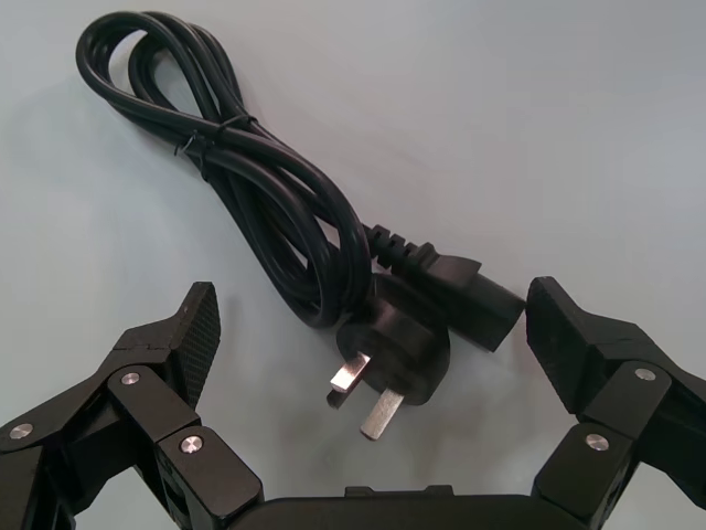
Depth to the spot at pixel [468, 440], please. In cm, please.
roughly 15.7 cm

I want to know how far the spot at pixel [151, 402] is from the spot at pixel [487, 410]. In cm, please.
roughly 10.8 cm

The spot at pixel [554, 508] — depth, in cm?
roughly 7.1 cm

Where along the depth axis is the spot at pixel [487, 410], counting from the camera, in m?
roughly 0.160 m

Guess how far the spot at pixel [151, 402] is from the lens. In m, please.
roughly 0.097 m

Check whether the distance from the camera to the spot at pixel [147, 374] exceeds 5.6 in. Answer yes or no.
no

